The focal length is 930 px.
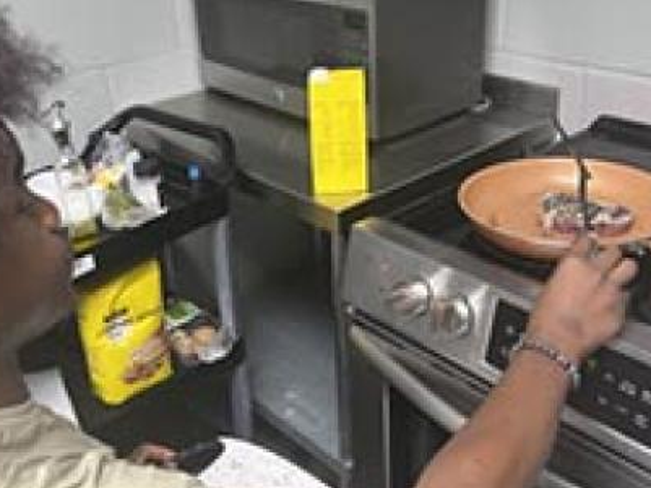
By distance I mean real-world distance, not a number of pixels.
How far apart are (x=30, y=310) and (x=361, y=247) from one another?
44 cm

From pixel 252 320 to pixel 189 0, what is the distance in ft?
1.90

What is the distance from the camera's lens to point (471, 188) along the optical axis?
111cm

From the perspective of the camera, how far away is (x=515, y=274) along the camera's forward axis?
3.06 feet

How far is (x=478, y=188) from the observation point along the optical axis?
1.12m

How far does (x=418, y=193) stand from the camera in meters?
1.25

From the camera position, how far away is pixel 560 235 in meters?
0.98

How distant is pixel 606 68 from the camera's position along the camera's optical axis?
1.36 meters

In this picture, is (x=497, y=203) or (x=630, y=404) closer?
(x=630, y=404)

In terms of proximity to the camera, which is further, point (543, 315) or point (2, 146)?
point (543, 315)

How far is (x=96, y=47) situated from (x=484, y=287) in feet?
2.74

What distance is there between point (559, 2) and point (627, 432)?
76 cm

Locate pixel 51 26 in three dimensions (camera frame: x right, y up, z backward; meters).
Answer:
(-0.42, 0.33, -1.40)

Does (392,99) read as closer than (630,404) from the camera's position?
No

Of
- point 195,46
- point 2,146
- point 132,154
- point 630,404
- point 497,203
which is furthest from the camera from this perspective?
point 195,46

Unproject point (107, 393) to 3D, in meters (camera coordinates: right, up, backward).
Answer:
(-0.29, -0.20, -1.24)

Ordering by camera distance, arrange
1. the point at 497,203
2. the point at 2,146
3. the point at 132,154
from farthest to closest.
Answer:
the point at 132,154
the point at 497,203
the point at 2,146

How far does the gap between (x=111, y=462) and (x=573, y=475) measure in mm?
453

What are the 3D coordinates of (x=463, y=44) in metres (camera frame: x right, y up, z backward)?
(0.21, 0.30, -1.41)

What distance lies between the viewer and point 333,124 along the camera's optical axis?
1.20 meters

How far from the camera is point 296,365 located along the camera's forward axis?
1601 mm

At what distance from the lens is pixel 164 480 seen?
0.62 m

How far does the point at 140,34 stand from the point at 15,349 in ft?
2.96
